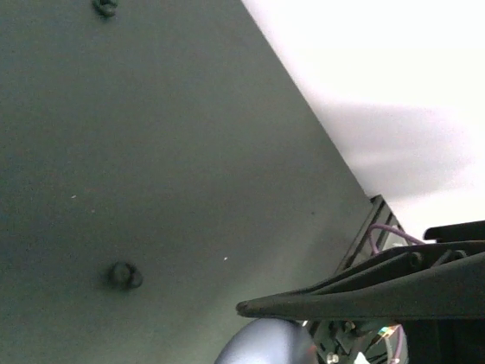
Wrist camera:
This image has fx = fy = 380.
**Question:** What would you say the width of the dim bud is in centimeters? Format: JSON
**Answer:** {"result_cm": 2.6}

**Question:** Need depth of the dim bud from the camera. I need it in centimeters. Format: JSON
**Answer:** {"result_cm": 30.1}

